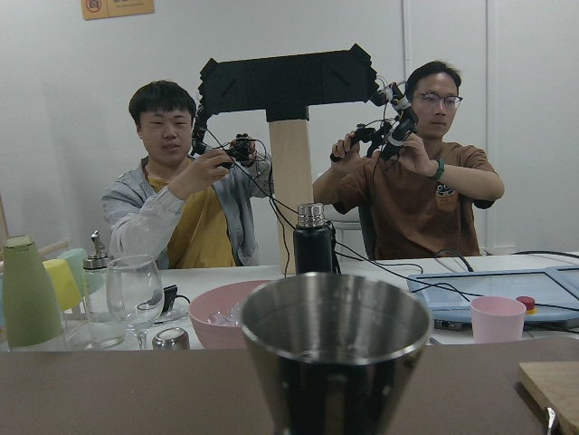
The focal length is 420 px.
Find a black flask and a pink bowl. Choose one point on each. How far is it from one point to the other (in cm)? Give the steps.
Black flask: pixel (312, 235), depth ≈ 74.9 cm
Pink bowl: pixel (222, 298), depth ≈ 73.6 cm
Offset in the image plane ≈ 19.3 cm
Depth offset = 74.9 - 73.6 = 1.3 cm
Straight-line distance = √(offset in the image plane² + depth offset²) = √(19.3² + 1.3²) = 19.3 cm
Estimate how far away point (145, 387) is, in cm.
43.4
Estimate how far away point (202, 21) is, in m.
2.27
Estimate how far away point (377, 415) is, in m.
0.22
